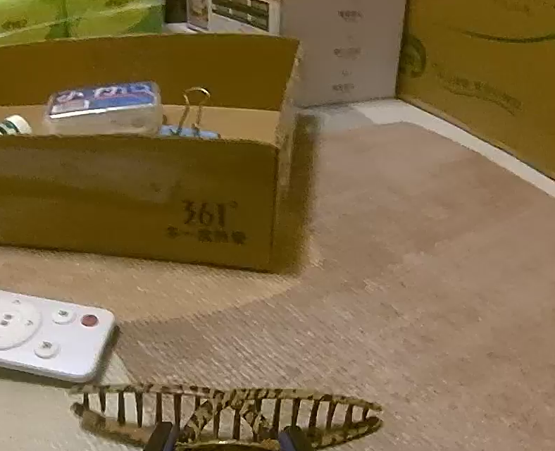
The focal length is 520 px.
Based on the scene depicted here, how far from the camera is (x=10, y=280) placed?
9.02 inches

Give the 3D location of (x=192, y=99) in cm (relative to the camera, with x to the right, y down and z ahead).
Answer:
(-6.6, -10.3, 41.5)

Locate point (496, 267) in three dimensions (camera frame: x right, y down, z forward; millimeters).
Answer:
(116, 19, 261)

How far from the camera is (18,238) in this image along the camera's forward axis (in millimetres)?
247

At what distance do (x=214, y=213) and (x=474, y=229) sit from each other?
15.5cm

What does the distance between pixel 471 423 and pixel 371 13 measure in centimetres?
35.1

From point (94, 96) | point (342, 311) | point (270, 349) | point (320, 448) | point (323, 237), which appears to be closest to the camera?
point (320, 448)

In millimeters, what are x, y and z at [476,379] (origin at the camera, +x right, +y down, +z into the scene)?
(82, 59, 196)

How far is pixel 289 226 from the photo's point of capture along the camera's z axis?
0.918ft

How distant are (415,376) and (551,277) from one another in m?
0.118

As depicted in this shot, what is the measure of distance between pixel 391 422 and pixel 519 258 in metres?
0.142

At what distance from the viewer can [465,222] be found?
0.977 feet

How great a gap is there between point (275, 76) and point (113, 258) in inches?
8.50

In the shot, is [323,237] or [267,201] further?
[323,237]

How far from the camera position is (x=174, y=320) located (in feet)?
0.703

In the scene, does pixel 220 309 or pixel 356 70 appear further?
pixel 356 70

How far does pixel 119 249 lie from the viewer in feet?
0.800

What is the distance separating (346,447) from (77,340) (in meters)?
0.108

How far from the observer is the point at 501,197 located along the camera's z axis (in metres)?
0.329

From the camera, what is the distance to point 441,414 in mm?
180

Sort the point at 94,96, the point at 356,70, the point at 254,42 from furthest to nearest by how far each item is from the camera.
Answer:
the point at 356,70, the point at 254,42, the point at 94,96

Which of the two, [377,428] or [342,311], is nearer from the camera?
[377,428]

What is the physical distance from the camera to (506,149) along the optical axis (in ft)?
1.290
